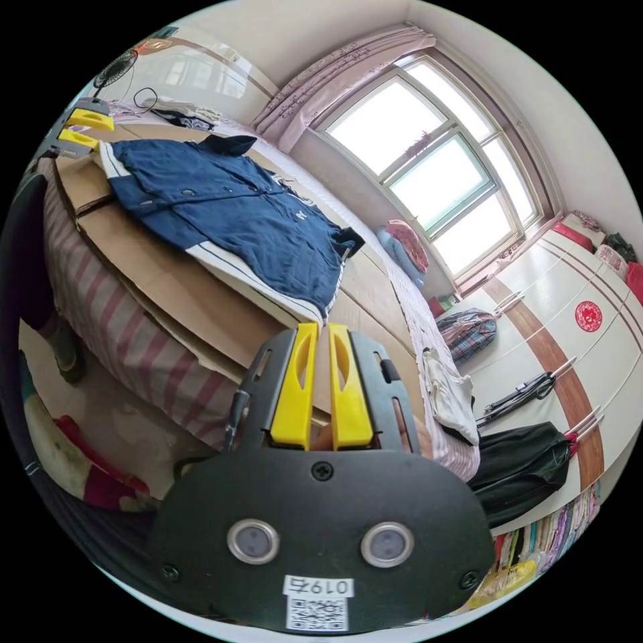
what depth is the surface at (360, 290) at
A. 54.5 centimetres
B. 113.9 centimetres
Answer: A
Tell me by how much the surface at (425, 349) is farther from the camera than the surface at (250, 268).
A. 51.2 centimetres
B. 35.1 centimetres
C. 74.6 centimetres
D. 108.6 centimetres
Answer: A
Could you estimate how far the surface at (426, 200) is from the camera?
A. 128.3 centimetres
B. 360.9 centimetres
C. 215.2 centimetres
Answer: C
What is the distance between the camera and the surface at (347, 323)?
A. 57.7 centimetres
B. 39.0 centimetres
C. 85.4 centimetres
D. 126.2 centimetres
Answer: B
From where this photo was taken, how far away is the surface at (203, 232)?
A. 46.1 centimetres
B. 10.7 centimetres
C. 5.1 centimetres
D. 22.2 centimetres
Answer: D
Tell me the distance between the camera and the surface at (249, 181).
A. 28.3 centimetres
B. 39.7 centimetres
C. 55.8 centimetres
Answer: B
